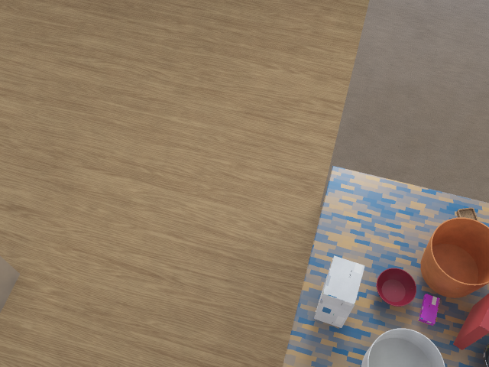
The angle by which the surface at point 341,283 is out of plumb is 90°.
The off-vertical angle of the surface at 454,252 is 90°.
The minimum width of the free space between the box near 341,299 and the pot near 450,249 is 0.15m.
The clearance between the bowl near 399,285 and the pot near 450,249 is 0.03m.
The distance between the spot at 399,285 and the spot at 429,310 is 0.08m.
